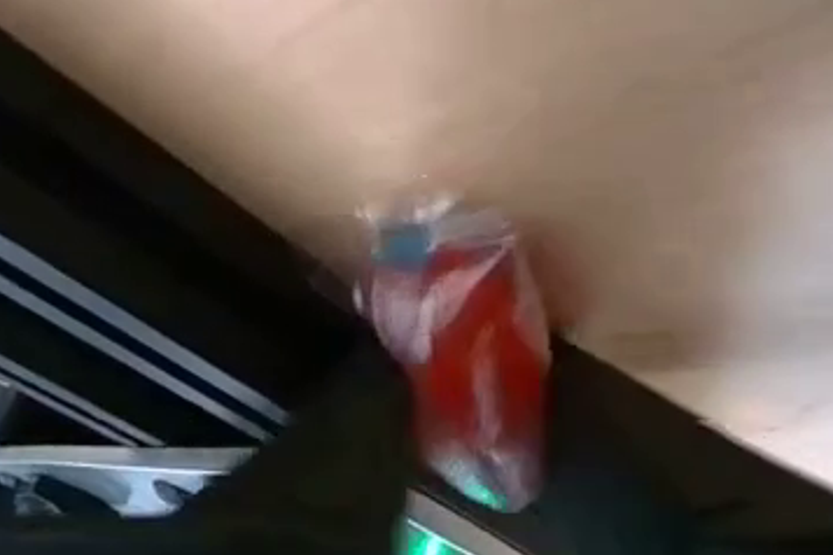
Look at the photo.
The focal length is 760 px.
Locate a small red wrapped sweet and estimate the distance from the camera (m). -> (456, 353), 0.080 metres
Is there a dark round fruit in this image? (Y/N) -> N.
